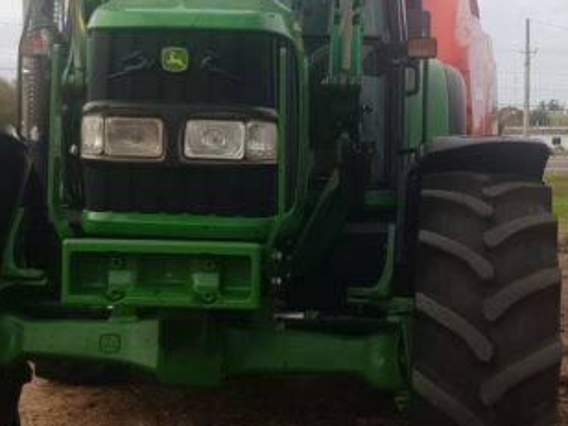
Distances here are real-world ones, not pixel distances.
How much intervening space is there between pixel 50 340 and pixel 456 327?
135cm

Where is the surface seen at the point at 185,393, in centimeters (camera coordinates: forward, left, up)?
(576, 53, -96)

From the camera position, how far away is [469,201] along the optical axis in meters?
3.56

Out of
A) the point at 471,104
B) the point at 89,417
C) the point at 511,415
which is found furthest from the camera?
the point at 471,104

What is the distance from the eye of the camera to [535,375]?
3.35 meters

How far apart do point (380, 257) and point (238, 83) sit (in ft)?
3.57

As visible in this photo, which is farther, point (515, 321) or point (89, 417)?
point (89, 417)

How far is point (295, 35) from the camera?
150 inches

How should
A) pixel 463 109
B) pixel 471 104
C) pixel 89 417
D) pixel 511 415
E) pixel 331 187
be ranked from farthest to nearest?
1. pixel 471 104
2. pixel 463 109
3. pixel 89 417
4. pixel 331 187
5. pixel 511 415

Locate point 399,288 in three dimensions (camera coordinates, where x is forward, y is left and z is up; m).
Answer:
(4.11, -0.43, -0.28)

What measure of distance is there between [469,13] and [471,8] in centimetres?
22

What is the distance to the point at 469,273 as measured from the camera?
3.42m

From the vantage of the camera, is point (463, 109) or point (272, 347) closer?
point (272, 347)

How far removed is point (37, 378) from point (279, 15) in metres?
3.21

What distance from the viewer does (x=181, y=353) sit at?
3.60 metres

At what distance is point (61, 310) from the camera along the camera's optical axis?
3.94m

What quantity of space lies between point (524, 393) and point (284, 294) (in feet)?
3.46

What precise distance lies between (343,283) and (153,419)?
4.75ft

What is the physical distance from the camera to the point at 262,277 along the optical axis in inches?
139

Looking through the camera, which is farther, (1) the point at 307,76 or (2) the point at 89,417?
(2) the point at 89,417

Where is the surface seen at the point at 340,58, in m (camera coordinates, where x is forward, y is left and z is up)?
(3.86, -0.20, 0.56)

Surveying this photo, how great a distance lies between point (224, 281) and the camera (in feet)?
11.2

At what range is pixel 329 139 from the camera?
4.04 m
